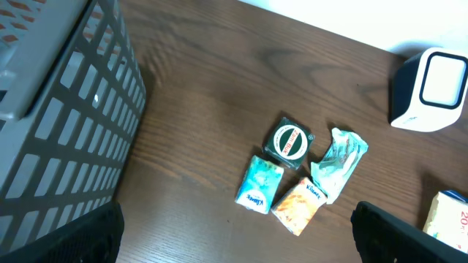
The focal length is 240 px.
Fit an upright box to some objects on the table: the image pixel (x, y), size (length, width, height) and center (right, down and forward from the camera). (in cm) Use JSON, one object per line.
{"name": "crumpled light green wrapper", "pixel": [331, 174], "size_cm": [11.7, 6.1, 4.1], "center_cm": [16.3, 5.0, 38.3]}

